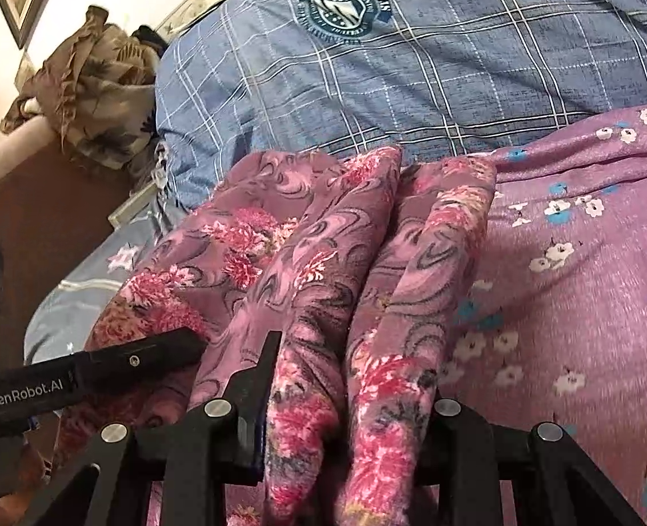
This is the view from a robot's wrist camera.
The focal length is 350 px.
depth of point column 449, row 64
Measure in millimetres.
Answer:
378
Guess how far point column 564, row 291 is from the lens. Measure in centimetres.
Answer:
22
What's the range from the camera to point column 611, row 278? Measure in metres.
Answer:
0.20
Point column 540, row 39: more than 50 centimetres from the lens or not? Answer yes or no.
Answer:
No.
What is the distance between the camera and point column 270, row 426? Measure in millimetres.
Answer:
74
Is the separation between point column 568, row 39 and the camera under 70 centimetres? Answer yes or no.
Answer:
Yes.
